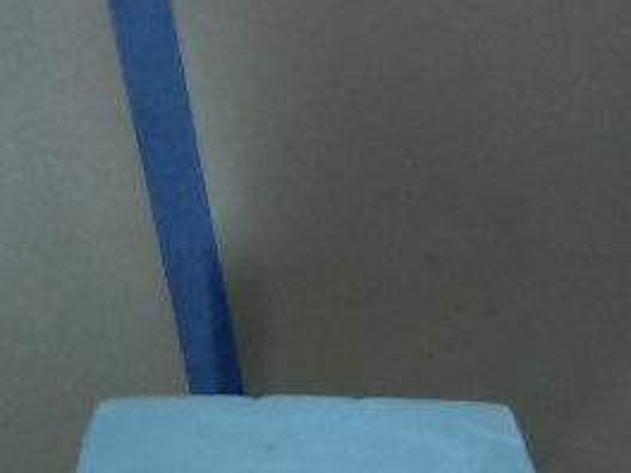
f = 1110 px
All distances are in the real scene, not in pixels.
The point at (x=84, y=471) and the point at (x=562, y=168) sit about 9.6 centimeters from each other.
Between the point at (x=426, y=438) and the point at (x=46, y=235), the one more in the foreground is the point at (x=426, y=438).
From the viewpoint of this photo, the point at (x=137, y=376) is 20.3 centimeters away.
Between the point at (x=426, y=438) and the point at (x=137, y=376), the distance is 7.1 centimeters.
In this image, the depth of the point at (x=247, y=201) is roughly 19.2 centimeters.
